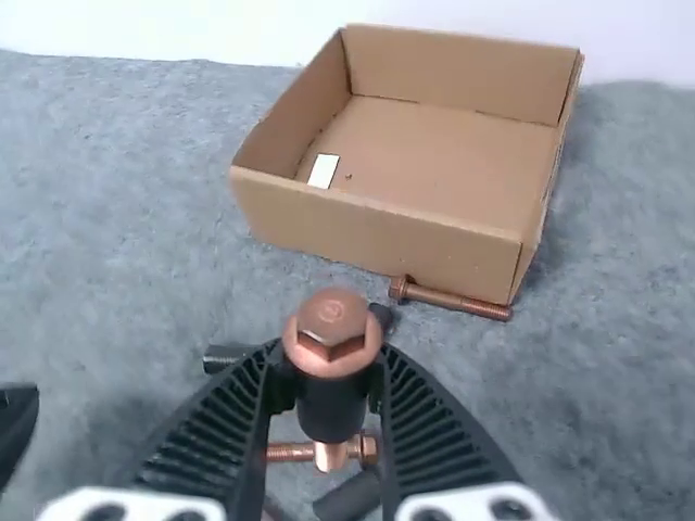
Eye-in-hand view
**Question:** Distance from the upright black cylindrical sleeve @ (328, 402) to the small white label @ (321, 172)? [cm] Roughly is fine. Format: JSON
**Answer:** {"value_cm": 29}

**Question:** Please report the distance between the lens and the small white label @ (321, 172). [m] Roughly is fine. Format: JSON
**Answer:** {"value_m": 0.39}

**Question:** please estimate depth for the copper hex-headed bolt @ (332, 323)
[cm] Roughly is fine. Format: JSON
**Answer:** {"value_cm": 11}

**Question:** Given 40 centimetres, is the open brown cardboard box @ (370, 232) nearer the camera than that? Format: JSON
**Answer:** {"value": true}

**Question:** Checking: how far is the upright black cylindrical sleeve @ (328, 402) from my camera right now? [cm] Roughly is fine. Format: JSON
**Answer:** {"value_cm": 12}

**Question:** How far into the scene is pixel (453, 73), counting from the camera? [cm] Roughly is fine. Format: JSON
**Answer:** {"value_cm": 39}

